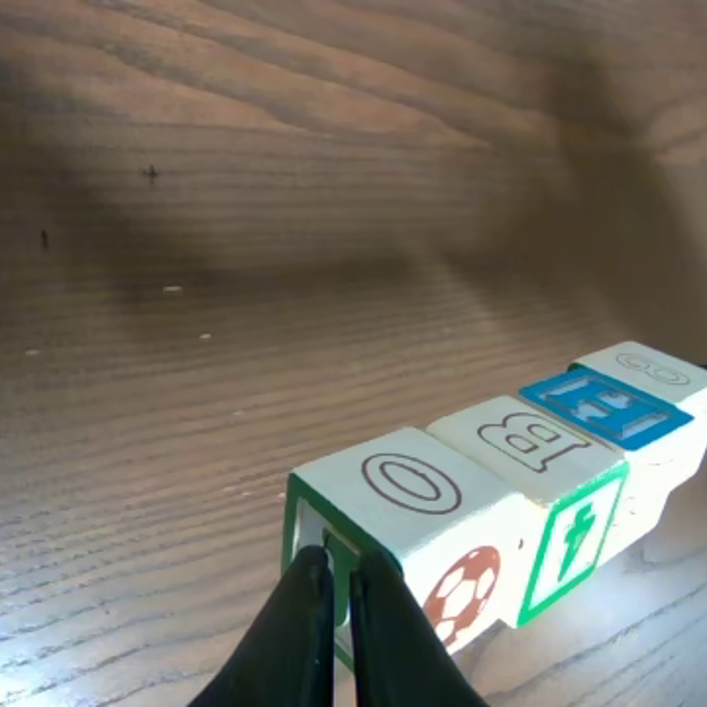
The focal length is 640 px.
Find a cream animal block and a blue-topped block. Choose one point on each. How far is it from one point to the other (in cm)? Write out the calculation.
Cream animal block: pixel (399, 497), depth ≈ 10.3 cm
Blue-topped block: pixel (625, 415), depth ≈ 13.6 cm
Difference in the image plane ≈ 5.2 cm
Depth difference = 13.6 - 10.3 = 3.3 cm
Total distance = sqrt(difference in the image plane^2 + depth difference^2) = sqrt(5.2^2 + 3.3^2) = 6.2 cm
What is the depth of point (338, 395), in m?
0.230
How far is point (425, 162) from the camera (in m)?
0.264
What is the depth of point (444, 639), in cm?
10.4
